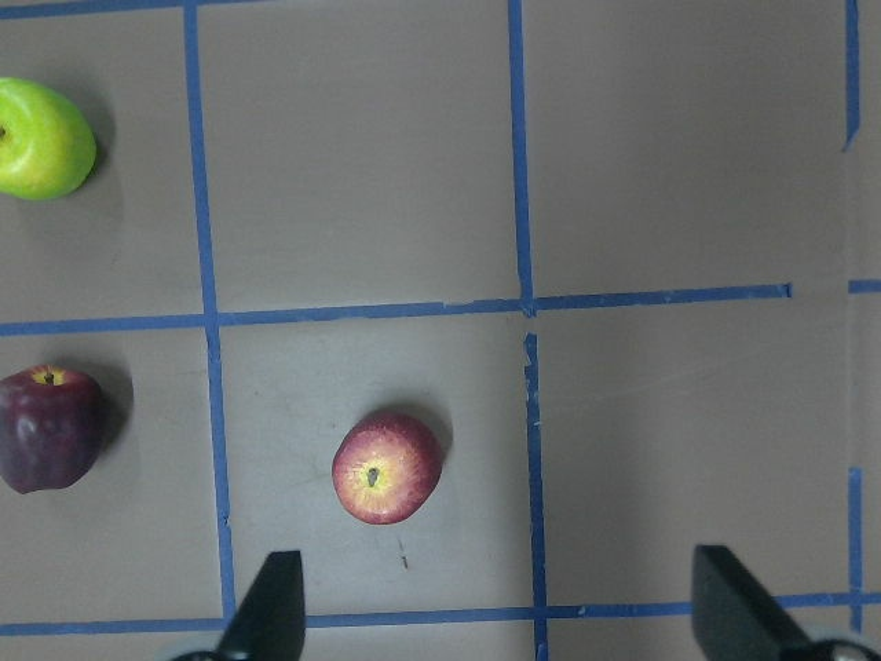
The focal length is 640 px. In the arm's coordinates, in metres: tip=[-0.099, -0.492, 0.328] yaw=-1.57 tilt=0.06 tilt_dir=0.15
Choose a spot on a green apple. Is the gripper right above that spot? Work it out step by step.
Green apple: pixel (47, 141)
Spot straight below the gripper: (468, 385)
Error right in the image ≈ -0.283 m
Error up in the image ≈ 0.178 m
Image right, in the arm's axes = (cos(yaw), sin(yaw)) = (cos(-1.57), sin(-1.57)) = (0.001, -1.000)
Image up, in the arm's axes = (-sin(yaw), cos(yaw)) = (1.000, 0.001)
Move = error right × image right + error up × image up = -0.283 × (0.001, -1.000) + 0.178 × (1.000, 0.001) = (0.178, 0.283) m
Target = tip + move = (-0.099, -0.492) + (0.178, 0.283) = (0.079, -0.209) m
Length of the move = √(0.178² + 0.283²) = 0.334 m
Lined up (within 0.02 m)? 0.334 ≥ 0.02, so no
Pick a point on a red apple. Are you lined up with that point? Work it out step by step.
Red apple: pixel (390, 457)
Spot straight below the gripper: (468, 385)
Error right in the image ≈ -0.053 m
Error up in the image ≈ -0.040 m
Image right, in the arm's axes = (cos(yaw), sin(yaw)) = (cos(-1.57), sin(-1.57)) = (0.001, -1.000)
Image up, in the arm's axes = (-sin(yaw), cos(yaw)) = (1.000, 0.001)
Move = error right × image right + error up × image up = -0.053 × (0.001, -1.000) + (-0.040) × (1.000, 0.001) = (-0.040, 0.053) m
Target = tip + move = (-0.099, -0.492) + (-0.040, 0.053) = (-0.139, -0.439) m
Length of the move = √((-0.040)² + 0.053²) = 0.066 m
Lined up (within 0.02 m)? 0.066 ≥ 0.02, so no
